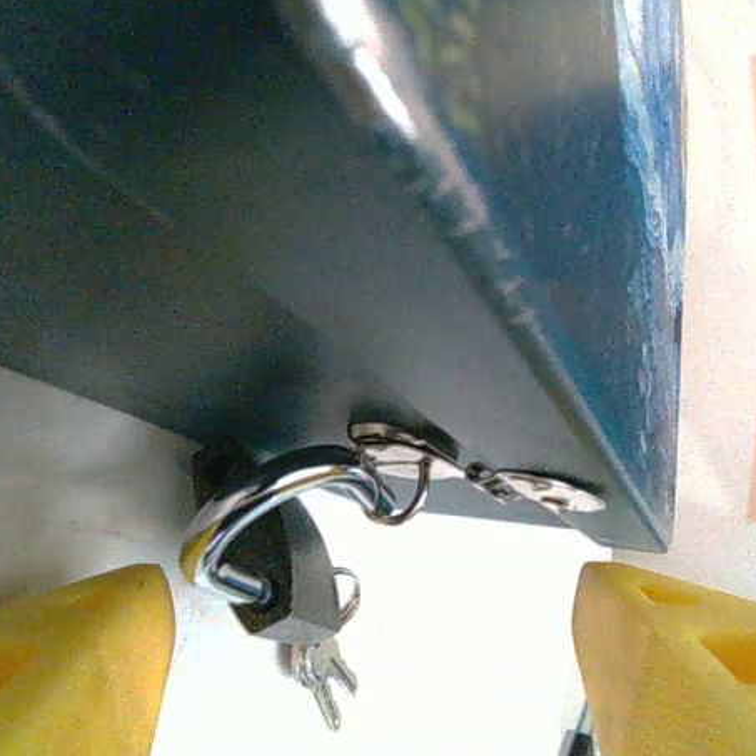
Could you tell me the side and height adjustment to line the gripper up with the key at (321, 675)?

1 cm to the left and 6 cm down

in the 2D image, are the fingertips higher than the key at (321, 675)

yes

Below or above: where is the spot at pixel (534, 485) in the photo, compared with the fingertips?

above

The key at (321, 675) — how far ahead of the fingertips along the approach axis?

3 cm

